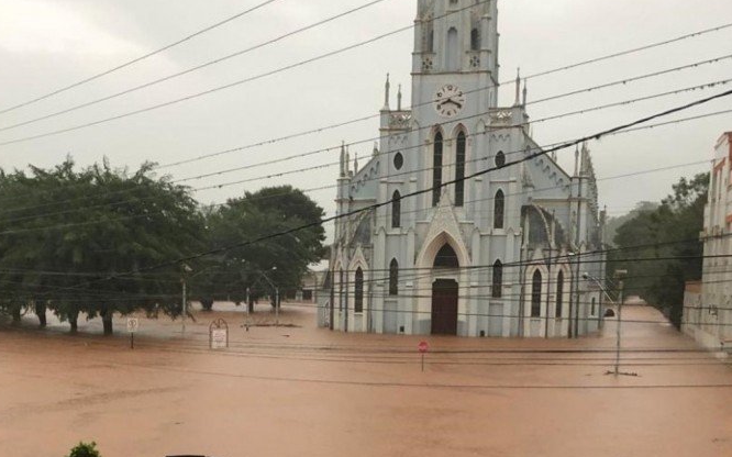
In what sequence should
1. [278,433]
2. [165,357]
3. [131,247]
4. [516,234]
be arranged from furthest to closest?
[516,234]
[131,247]
[165,357]
[278,433]

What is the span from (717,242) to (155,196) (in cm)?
3208

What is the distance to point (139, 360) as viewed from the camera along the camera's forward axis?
1269 inches

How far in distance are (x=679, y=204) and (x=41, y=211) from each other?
63.5m

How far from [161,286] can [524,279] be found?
23248 mm

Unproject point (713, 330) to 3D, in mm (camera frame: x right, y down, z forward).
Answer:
(18311, 5357, 37619)

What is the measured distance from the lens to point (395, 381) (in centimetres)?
2772

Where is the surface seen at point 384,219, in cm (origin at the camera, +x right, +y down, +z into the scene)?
(127, -65, 4980)

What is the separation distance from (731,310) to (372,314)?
22771mm

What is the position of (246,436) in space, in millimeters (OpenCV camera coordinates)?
(-3036, 5304, 17974)

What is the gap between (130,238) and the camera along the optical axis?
40781 millimetres

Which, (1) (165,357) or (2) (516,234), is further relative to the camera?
(2) (516,234)

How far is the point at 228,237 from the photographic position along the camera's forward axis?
73929mm

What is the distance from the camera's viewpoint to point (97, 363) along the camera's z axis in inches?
1238

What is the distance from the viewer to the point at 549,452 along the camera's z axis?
17044 millimetres

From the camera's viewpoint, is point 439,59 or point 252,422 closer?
point 252,422

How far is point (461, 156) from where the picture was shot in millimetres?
48336

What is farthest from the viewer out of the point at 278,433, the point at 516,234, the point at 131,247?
the point at 516,234

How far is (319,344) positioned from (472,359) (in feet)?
33.6

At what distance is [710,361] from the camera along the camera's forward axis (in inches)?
1357

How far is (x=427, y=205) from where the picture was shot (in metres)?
49.9

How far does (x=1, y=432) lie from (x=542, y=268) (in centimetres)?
3595
